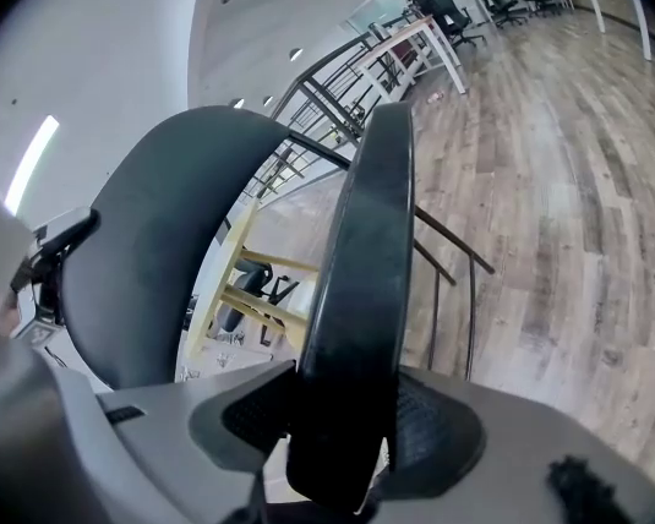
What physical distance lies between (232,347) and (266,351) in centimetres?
39.6

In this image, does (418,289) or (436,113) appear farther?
(436,113)

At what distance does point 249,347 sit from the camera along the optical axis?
1.825m

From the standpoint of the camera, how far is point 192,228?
0.428 m

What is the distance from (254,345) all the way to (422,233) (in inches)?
72.92

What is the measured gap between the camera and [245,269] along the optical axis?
1.332 m

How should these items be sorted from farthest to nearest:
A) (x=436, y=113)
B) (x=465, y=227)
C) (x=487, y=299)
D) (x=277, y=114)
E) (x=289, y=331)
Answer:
(x=277, y=114) > (x=436, y=113) > (x=289, y=331) > (x=465, y=227) > (x=487, y=299)

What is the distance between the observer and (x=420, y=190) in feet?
3.313

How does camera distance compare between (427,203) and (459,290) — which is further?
(427,203)

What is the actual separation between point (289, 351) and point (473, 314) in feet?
3.924

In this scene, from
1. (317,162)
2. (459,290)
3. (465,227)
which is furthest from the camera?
(317,162)

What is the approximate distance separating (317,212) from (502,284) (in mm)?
1765

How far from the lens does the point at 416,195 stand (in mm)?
1015

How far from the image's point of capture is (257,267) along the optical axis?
1280mm

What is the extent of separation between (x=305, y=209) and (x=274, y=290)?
118.2cm

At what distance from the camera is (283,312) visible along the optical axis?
24.08 inches

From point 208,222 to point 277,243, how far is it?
2.168m

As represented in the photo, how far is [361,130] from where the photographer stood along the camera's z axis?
1.670 meters

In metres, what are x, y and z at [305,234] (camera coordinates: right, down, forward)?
(-0.237, -0.296, 1.957)

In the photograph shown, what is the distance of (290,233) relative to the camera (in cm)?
233.3

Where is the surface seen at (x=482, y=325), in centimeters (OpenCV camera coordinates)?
(54.7, 21.8, 49.9)

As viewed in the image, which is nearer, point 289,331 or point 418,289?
point 418,289

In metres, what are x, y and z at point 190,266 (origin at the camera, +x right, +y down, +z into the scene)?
(-0.346, 0.007, 0.408)
